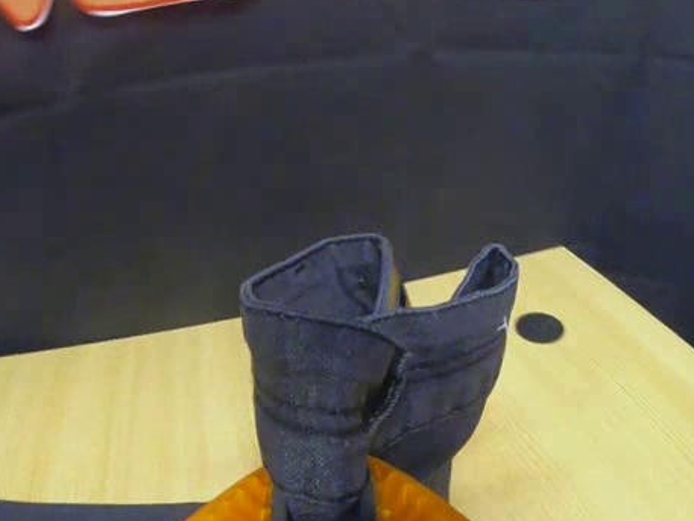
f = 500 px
(1) What's the camera depth reading for the surface at (204,227)? [mm] Number only.
Solution: 469
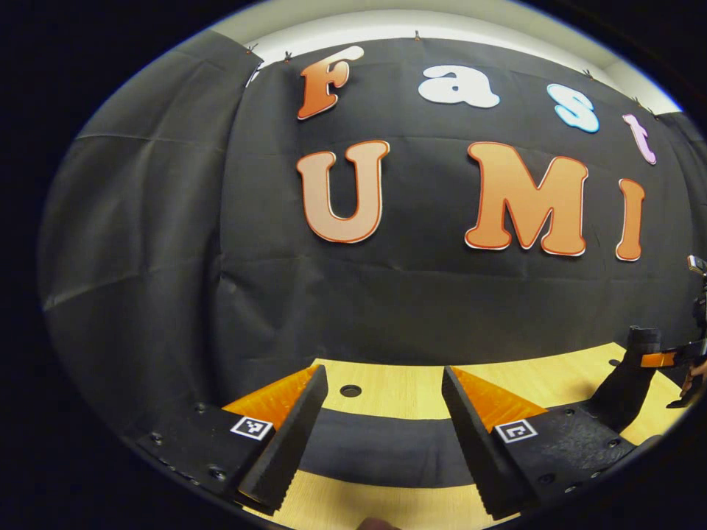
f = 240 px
(2) What's the camera depth reading for the surface at (268,406)? [mm] Number only.
Solution: 92
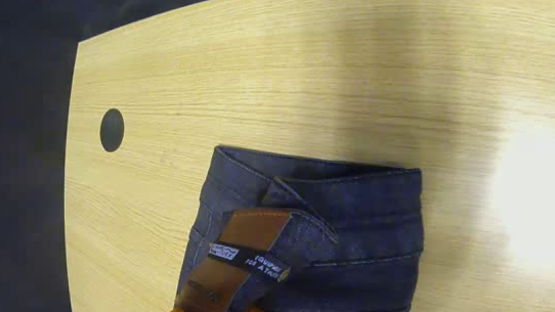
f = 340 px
(3) What's the camera depth reading for the surface at (169,279)? [mm] Number only.
Solution: 311
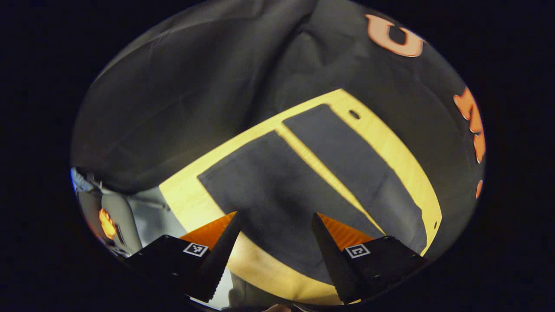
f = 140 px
(4) What's the camera depth reading for the surface at (245,97)? [mm] Number only.
Solution: 636
